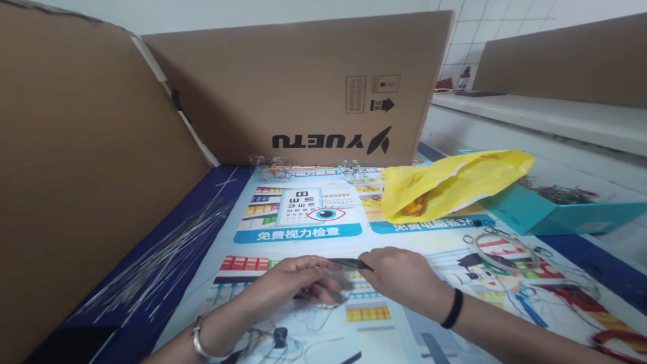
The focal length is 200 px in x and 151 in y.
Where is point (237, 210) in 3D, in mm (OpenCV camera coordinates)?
(-203, 89, 486)

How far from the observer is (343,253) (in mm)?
354

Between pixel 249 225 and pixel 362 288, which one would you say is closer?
pixel 362 288

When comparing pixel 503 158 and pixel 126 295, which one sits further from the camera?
pixel 503 158

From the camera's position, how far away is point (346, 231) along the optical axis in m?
0.402

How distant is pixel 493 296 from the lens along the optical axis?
278 millimetres

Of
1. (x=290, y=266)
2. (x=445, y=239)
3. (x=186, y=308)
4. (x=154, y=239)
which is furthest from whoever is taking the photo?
(x=154, y=239)

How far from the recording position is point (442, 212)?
379mm

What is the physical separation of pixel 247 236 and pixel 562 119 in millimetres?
746

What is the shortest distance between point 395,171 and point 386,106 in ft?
0.726

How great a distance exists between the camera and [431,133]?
925mm

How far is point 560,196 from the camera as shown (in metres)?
0.353

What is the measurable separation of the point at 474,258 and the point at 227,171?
0.717 meters

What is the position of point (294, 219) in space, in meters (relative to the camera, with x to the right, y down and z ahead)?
(-0.064, 0.108, 0.446)

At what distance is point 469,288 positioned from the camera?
0.288 metres

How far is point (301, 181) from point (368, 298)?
15.87 inches

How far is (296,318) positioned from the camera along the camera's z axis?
268 mm

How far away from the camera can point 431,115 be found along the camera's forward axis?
869mm

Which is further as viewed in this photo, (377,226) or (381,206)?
(381,206)

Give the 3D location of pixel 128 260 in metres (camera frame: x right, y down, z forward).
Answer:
(-0.347, 0.187, 0.373)

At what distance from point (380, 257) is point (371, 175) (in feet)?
1.259

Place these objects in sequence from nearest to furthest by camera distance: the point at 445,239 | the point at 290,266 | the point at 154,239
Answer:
the point at 290,266 < the point at 445,239 < the point at 154,239

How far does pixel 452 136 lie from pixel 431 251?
0.687 metres
